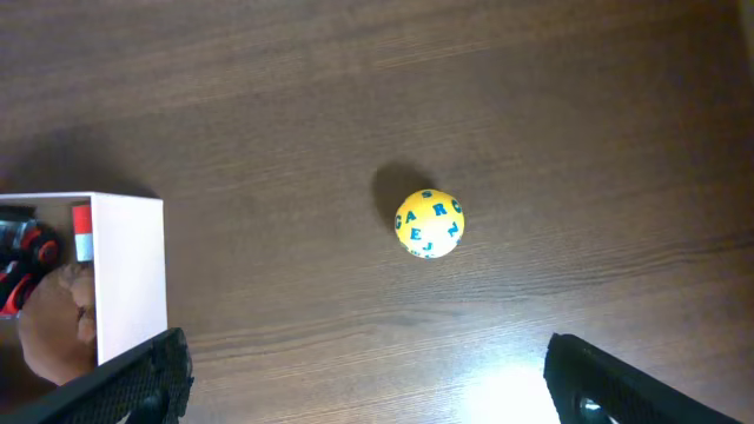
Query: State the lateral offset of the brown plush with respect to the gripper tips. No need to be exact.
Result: left 27cm
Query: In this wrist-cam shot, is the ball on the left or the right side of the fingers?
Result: right
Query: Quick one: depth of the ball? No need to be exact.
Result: 34cm
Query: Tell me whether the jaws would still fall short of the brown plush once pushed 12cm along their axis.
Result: yes
